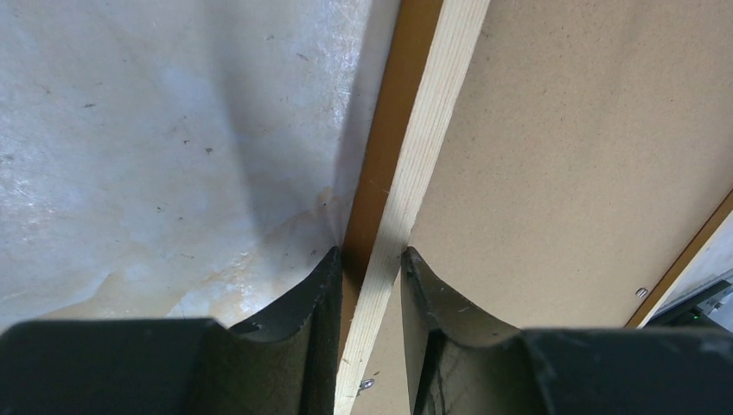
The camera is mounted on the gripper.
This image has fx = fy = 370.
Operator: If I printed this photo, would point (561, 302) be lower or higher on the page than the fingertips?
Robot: lower
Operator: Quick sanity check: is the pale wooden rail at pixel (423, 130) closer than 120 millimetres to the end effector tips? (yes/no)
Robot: yes
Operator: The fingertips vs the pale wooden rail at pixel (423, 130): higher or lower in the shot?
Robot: lower
